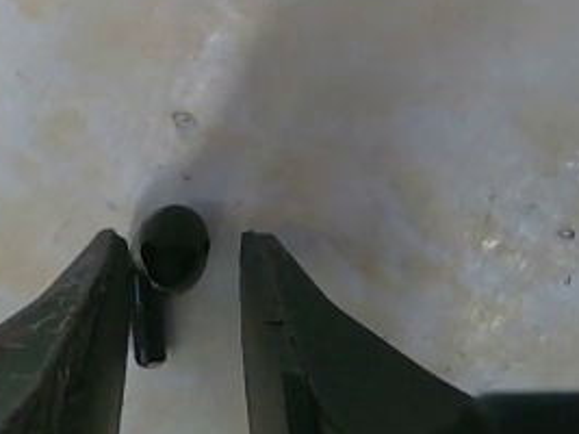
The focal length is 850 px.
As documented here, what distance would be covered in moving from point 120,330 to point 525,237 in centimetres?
7.0

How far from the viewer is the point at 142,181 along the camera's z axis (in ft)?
0.504

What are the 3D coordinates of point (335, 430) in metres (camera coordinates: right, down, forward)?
(0.003, 0.016, 0.067)

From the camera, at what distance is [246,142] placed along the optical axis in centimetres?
15.0

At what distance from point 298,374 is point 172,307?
0.076m

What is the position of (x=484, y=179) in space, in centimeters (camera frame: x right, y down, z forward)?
(3.3, -0.7, 14.8)

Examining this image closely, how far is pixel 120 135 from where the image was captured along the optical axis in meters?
0.152

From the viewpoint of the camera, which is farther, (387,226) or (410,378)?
(387,226)

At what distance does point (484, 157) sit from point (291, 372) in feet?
0.237

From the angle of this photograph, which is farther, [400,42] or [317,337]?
[400,42]

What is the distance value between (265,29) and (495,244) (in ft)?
0.177

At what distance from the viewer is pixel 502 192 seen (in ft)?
0.486

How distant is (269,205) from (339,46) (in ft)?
0.100

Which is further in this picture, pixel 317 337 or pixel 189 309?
pixel 189 309

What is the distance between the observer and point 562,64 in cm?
14.1

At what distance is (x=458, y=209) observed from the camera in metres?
0.150

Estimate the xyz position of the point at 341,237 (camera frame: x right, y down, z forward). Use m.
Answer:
(0.009, 0.003, 0.153)

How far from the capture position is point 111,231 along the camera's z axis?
5.74 inches

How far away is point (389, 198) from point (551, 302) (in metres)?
0.033

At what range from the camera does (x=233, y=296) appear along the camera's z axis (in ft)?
0.519

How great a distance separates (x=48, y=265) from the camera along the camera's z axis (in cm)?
16.0
